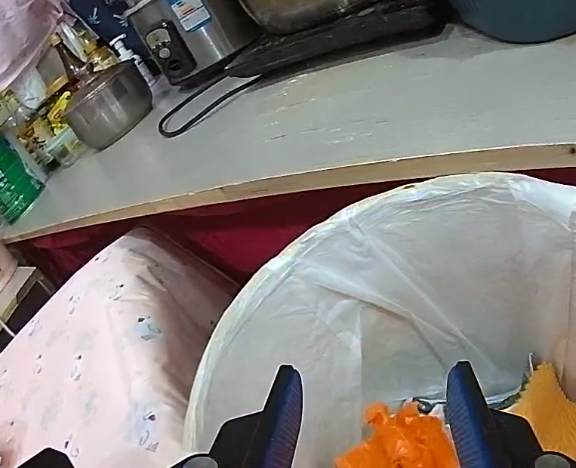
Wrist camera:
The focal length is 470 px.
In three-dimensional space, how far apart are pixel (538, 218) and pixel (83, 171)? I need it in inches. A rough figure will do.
31 inches.
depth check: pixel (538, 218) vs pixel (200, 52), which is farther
Pixel (200, 52).
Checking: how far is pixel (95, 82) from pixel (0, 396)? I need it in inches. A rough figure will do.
23 inches.
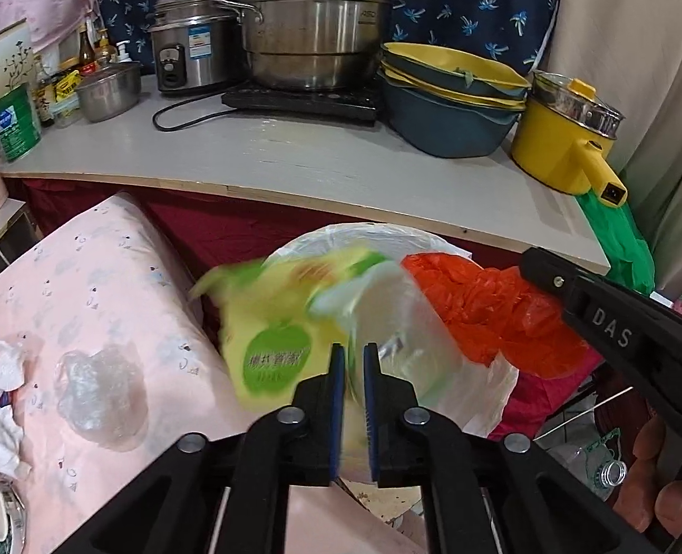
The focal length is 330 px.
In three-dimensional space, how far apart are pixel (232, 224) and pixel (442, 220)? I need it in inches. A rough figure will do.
15 inches.
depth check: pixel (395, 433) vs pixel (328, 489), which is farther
Pixel (328, 489).
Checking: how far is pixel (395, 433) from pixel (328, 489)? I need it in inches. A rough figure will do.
6 inches.
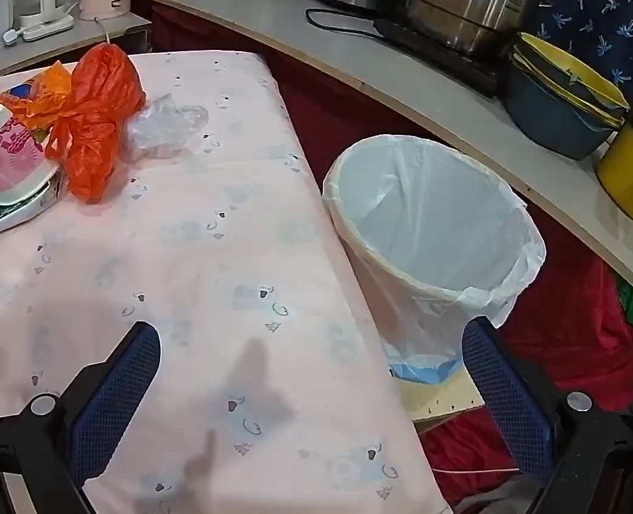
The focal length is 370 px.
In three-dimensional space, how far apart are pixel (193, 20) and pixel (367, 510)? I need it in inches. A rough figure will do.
35 inches.
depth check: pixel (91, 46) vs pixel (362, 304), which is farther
Pixel (91, 46).
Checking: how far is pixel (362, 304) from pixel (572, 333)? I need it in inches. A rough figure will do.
20 inches.
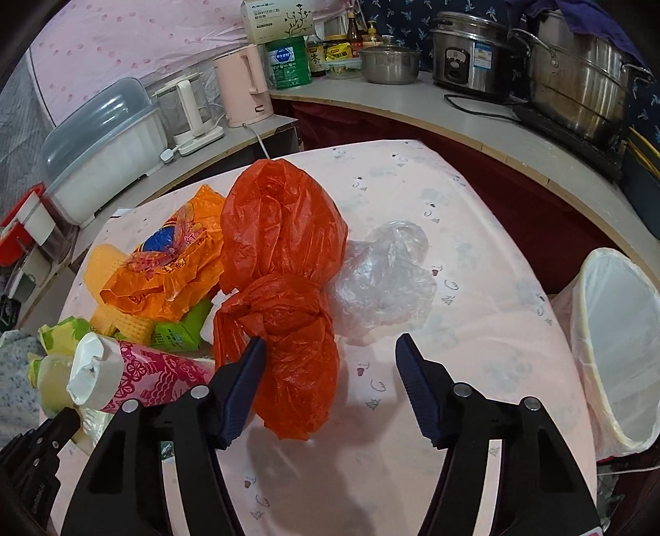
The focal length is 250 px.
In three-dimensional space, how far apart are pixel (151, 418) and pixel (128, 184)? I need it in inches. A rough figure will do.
28 inches.
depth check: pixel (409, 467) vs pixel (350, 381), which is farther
Pixel (350, 381).
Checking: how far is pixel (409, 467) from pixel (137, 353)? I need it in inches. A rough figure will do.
6 inches.
